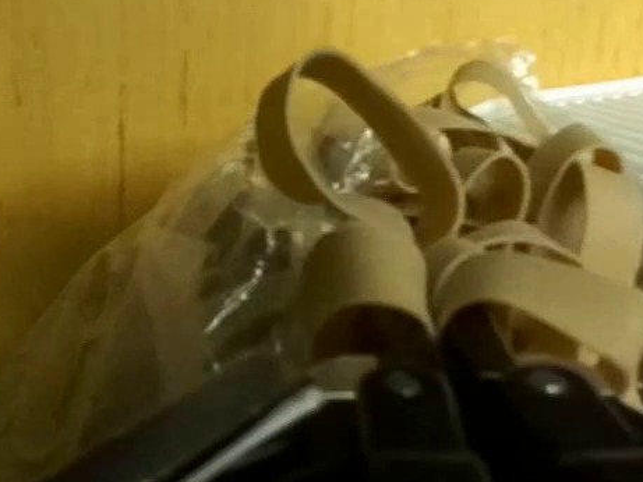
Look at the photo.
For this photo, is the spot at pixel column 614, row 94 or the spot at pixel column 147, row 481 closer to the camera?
The spot at pixel column 147, row 481.
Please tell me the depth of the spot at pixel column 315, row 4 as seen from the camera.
About 12.6 inches.
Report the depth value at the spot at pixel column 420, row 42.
About 13.0 inches.
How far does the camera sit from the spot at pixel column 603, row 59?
About 13.6 inches.
